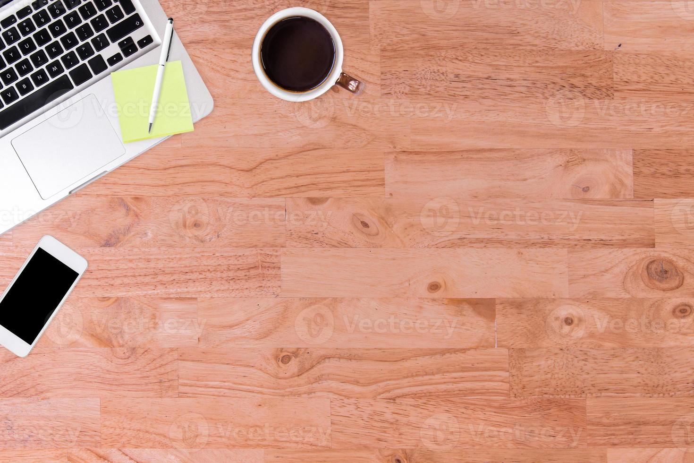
Question: How far back from the lens is the white pen?
Answer: 22.0 inches

Question: Tell me how far it is between the black coffee at (298, 53) and the white pen at (161, 70).
Answer: 5.6 inches

Question: From the viewpoint of this shot, is the white coffee mug under 30 inches away? Yes or no?
Answer: Yes

Question: Give me the range from the camera to the black coffee.
Answer: 21.8 inches

Question: For this image, determine the depth of the yellow sticky note.
Answer: 22.2 inches

Question: how far is it the spot at (283, 155) to the yellow sticky note at (141, 102)
Answer: 6.2 inches

